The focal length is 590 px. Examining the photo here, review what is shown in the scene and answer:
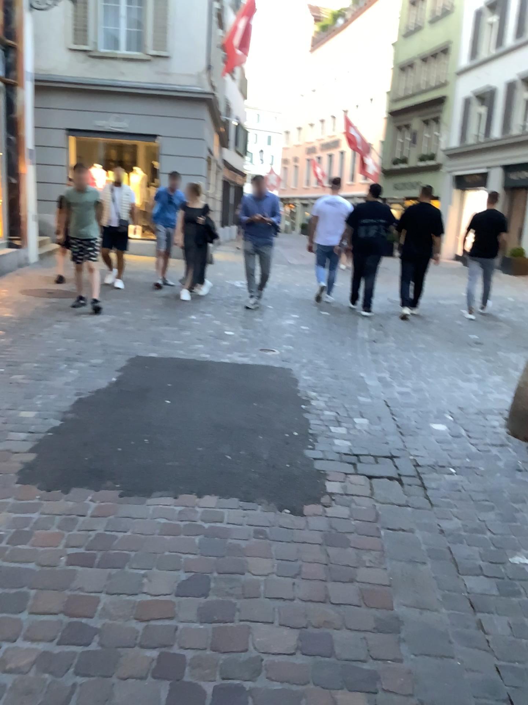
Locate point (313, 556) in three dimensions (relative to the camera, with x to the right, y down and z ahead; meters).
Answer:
(0.19, 0.78, 2.18)

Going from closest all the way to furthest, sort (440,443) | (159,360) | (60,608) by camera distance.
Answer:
(60,608) → (440,443) → (159,360)

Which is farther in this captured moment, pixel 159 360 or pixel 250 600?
pixel 159 360

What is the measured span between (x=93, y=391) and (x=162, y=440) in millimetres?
920

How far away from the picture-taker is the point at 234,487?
8.76 ft

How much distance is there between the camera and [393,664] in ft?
5.58

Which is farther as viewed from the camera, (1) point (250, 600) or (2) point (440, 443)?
(2) point (440, 443)

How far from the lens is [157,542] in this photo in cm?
218

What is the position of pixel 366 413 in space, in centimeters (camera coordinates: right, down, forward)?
(66, 44, 380)

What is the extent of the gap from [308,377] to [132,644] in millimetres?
2970

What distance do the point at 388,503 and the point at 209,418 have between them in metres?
1.25

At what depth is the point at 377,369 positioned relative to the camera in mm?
4852

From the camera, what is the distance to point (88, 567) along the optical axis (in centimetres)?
201

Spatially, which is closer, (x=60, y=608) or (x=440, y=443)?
(x=60, y=608)

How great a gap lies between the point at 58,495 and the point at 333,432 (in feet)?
5.24

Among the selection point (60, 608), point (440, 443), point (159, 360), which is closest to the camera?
point (60, 608)

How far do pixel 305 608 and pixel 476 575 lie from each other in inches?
27.5

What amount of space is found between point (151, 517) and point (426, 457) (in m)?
1.56

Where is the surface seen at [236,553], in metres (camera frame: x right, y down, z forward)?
(-0.10, 0.76, 2.15)

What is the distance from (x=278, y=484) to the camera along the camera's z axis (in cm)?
273

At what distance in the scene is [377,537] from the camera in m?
2.36

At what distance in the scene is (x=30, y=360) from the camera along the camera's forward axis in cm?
438

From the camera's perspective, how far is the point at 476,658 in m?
1.75
